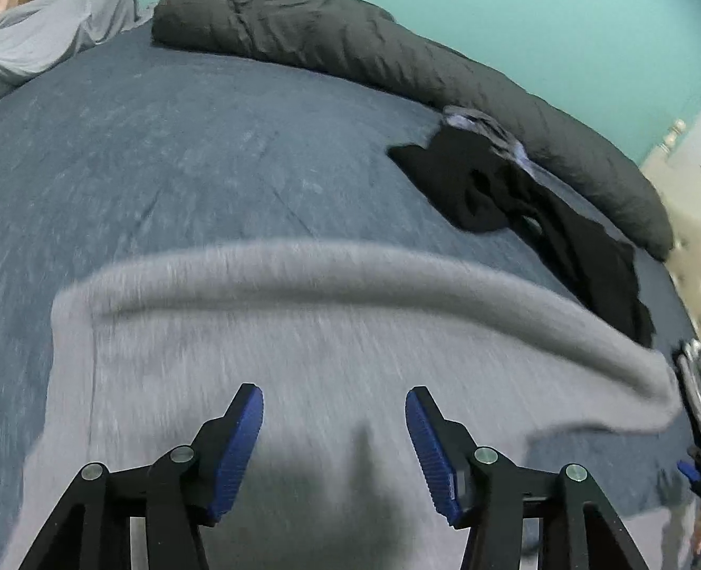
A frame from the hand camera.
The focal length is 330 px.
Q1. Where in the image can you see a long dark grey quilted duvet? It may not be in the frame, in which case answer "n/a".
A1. 385,56

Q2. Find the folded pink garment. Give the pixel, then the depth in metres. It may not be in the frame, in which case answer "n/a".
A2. n/a

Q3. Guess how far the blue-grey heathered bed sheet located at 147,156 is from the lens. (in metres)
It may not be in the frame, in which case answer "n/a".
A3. 0.278 metres

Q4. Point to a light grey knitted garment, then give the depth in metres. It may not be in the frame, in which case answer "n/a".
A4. 332,325, 0.214 metres

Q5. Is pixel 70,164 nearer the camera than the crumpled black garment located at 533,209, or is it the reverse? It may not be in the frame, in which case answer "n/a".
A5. pixel 70,164

